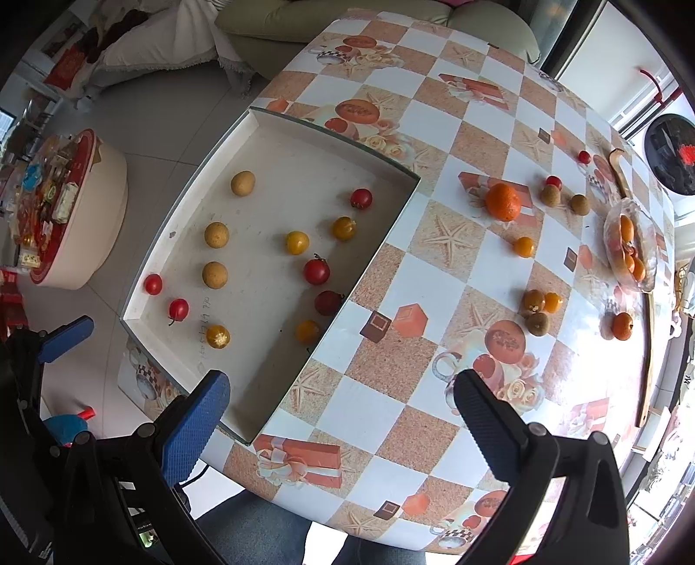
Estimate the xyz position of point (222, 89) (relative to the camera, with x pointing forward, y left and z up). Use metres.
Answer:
(0.925, 0.583, 1.015)

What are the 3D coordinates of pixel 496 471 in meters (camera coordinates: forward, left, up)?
(0.065, -0.053, -0.059)

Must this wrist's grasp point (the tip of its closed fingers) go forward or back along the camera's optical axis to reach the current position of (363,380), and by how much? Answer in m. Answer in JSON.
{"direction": "forward", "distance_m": 0.109}

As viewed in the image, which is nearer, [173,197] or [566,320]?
[566,320]

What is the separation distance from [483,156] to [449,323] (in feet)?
0.635

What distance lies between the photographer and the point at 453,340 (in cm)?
23.3

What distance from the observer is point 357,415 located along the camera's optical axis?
236 mm

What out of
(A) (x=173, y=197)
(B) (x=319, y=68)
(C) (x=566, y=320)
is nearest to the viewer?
(C) (x=566, y=320)

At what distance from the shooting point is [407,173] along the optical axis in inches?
8.60

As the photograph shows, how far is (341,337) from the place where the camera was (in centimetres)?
24.3

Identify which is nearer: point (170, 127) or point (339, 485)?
point (339, 485)

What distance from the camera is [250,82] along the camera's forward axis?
2.983 feet

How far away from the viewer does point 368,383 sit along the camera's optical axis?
0.238m

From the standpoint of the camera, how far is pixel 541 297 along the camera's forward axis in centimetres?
20.9

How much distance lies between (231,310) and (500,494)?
37.4 centimetres

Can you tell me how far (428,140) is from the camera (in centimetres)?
24.8

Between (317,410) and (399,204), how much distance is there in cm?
21.3

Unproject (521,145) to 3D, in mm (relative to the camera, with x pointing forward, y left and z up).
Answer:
(237, -224, 187)

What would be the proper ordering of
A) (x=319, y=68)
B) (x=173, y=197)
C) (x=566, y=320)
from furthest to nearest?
1. (x=173, y=197)
2. (x=319, y=68)
3. (x=566, y=320)

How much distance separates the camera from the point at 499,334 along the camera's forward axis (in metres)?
0.229

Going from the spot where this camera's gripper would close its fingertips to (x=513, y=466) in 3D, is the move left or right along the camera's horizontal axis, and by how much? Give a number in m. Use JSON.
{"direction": "right", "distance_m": 0.051}

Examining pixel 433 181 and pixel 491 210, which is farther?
pixel 433 181

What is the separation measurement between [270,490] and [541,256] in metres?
0.392

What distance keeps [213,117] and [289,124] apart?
106.8 centimetres

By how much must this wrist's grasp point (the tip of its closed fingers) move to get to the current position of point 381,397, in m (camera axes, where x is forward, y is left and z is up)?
(0.107, -0.036, -0.057)

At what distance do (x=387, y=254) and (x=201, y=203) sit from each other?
0.215 metres

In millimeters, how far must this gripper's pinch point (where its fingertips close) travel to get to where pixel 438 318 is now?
140
